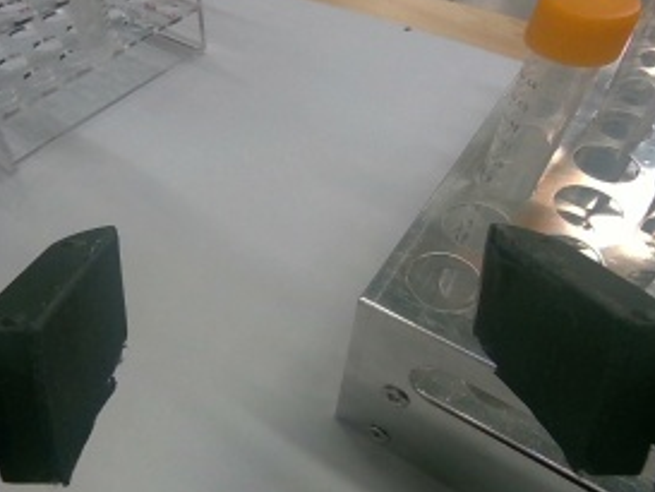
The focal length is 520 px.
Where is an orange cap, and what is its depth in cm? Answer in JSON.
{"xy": [584, 18], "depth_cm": 10.9}
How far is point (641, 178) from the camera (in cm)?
15.5
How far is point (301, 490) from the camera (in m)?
0.173
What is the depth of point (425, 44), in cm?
35.0
